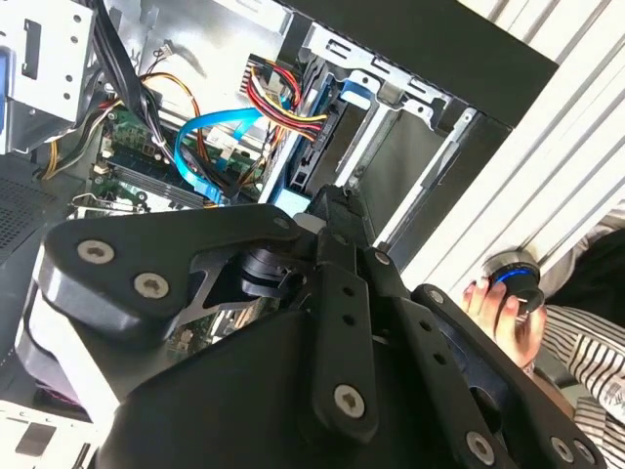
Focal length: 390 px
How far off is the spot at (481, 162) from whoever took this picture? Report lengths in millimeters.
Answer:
218 millimeters
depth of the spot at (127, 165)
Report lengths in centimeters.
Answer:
35.3 centimeters
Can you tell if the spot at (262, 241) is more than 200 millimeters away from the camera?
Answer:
no
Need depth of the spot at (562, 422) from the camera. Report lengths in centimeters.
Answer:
8.5 centimeters
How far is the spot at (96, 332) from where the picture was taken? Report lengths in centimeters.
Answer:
6.6 centimeters
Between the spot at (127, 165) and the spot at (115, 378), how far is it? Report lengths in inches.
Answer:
13.1 inches
